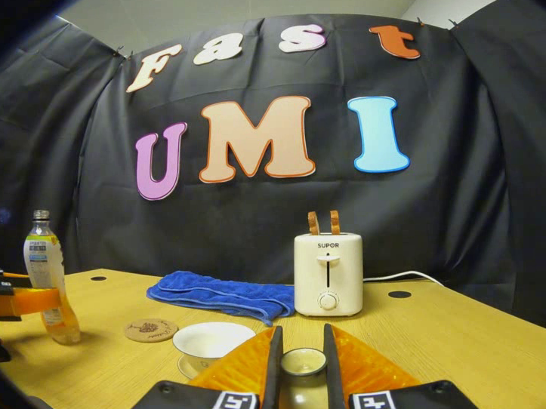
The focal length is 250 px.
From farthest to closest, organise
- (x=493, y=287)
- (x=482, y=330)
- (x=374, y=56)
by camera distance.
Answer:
1. (x=374, y=56)
2. (x=493, y=287)
3. (x=482, y=330)

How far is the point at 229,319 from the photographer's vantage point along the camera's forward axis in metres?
0.41

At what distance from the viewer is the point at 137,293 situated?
53.7 centimetres

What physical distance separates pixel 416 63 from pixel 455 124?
15.35 inches

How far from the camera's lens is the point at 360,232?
2.168 feet

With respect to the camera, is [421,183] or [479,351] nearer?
[479,351]

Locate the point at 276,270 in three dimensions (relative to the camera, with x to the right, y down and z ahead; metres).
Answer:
(0.006, 0.236, 0.742)

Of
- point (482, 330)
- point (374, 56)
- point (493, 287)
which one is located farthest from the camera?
point (374, 56)

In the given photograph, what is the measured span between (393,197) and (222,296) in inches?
21.44

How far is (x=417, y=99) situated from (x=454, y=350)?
2.783 ft

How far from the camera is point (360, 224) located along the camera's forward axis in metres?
0.67

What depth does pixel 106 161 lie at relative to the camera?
90.5 cm

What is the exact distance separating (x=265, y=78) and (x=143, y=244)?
0.83m

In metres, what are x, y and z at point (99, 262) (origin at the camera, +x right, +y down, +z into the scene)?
(-0.780, 0.259, 0.847)

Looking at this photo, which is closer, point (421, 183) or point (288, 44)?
point (421, 183)

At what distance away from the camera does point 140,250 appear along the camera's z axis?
0.82 metres

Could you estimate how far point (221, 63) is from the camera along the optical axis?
868 millimetres

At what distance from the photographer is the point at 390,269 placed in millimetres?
627

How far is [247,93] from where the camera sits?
2.672 feet

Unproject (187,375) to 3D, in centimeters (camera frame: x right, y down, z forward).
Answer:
(-10.2, 20.3, 18.9)

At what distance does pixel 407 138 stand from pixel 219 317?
0.76 meters

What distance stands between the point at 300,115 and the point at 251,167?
0.25m

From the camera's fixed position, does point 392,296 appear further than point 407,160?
No
